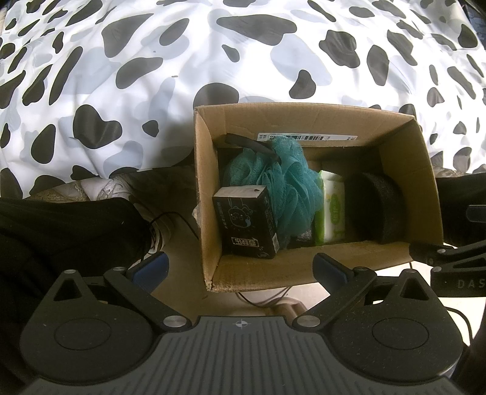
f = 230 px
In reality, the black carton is 2.2 inches wide.
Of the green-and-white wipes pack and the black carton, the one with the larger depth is the green-and-white wipes pack.
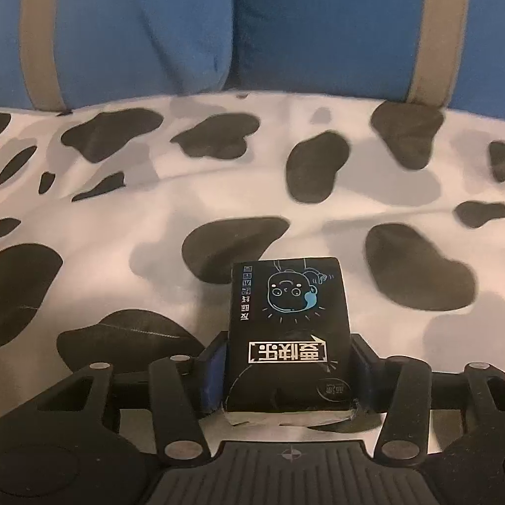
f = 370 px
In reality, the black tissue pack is 1.7 inches wide.
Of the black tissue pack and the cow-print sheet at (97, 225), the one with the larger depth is the cow-print sheet.
